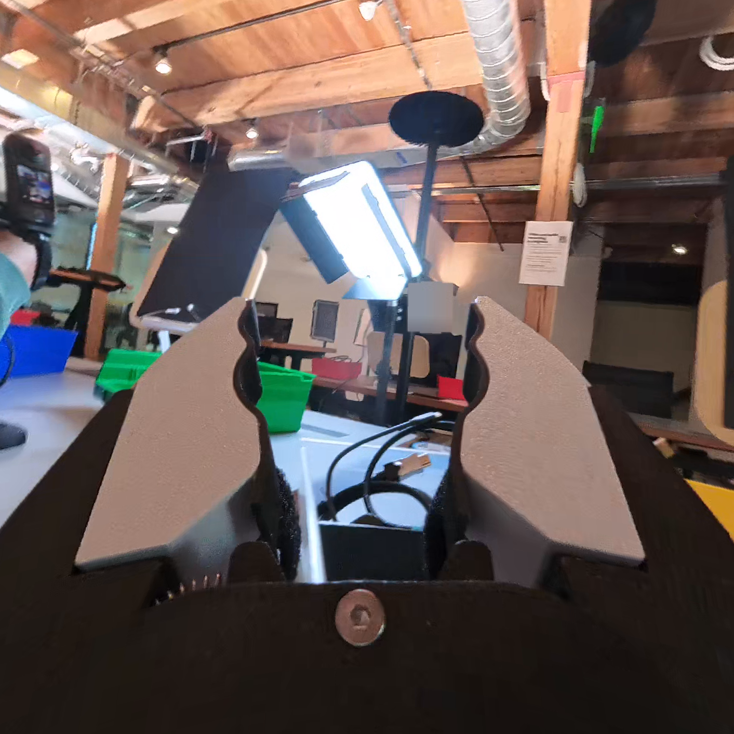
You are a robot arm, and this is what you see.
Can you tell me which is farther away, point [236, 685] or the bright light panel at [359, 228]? bright light panel at [359, 228]
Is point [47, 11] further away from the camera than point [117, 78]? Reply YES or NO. NO.
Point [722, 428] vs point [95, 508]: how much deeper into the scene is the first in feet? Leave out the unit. 1.6
